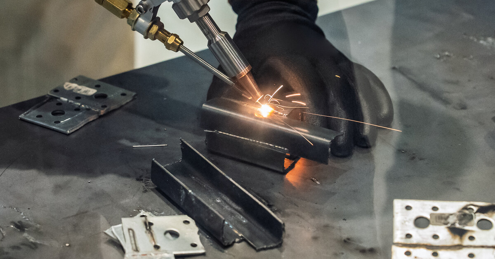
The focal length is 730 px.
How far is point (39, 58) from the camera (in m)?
0.857
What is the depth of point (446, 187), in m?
0.668
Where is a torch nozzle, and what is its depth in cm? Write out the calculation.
Location: (249, 86)
Opposite edges: (241, 76), (259, 98)
Apparent size = √((259 − 241)² + (98 − 76)²) = 28 px
True size ≈ 2.7 cm
Depth = focal length × true size / apparent size = 730 × 2.7 / 28 = 70.4 cm
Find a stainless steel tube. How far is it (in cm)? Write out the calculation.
Location: (206, 64)
Opposite edges: (180, 47), (233, 84)
Apparent size = √((233 − 180)² + (84 − 47)²) = 65 px
True size ≈ 6.3 cm
Depth = focal length × true size / apparent size = 730 × 6.3 / 65 = 70.8 cm
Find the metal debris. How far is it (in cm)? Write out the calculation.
Location: (149, 145)
Opposite edges: (132, 147), (168, 145)
Apparent size = √((168 − 132)² + (147 − 145)²) = 36 px
True size ≈ 3.6 cm
Depth = focal length × true size / apparent size = 730 × 3.6 / 36 = 73.0 cm
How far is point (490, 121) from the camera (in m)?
0.765
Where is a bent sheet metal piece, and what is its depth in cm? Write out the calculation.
Location: (262, 135)
Opposite edges: (201, 121), (329, 149)
Apparent size = √((329 − 201)² + (149 − 121)²) = 131 px
True size ≈ 12.5 cm
Depth = focal length × true size / apparent size = 730 × 12.5 / 131 = 69.7 cm
